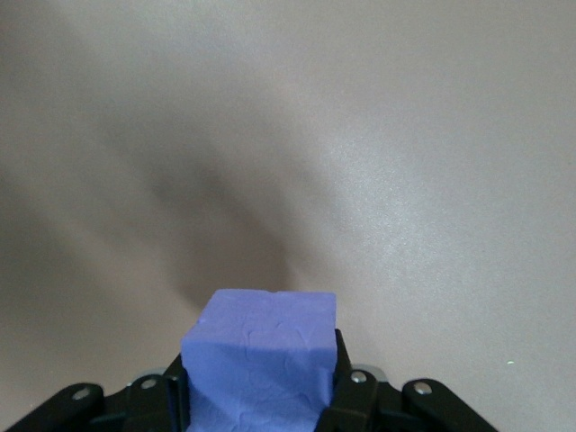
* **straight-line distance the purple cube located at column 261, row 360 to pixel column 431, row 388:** 5.6 centimeters
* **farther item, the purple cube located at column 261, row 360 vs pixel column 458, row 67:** pixel column 458, row 67
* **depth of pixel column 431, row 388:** 10.4 centimeters
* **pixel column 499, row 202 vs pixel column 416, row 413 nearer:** pixel column 416, row 413
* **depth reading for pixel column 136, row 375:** 25.6 centimeters
